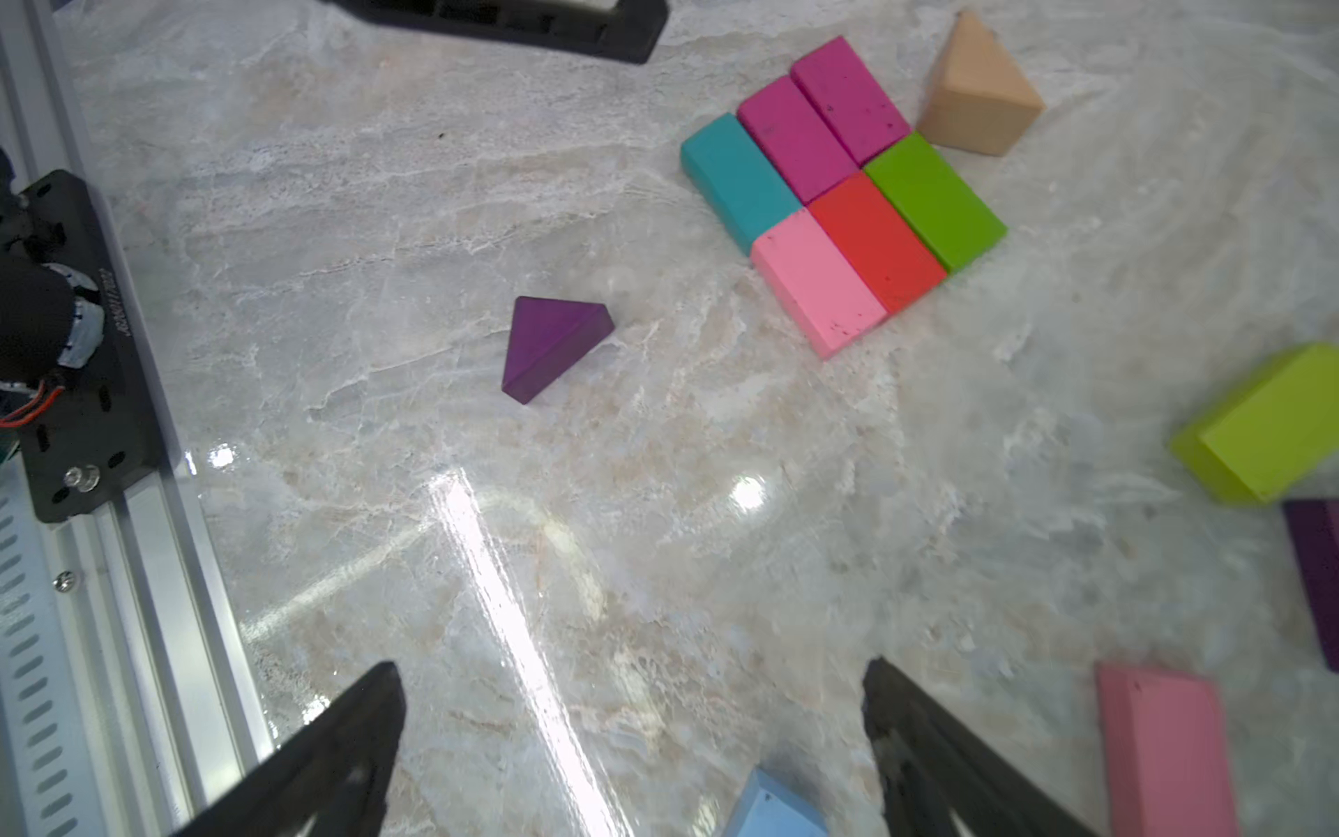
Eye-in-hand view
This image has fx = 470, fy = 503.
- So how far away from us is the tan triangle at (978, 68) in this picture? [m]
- I'd say 0.201 m.
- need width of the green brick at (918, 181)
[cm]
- Maybe 3.0 cm.
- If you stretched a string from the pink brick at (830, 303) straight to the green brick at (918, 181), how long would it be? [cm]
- Just about 6.7 cm.
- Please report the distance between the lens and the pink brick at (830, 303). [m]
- About 0.206 m.
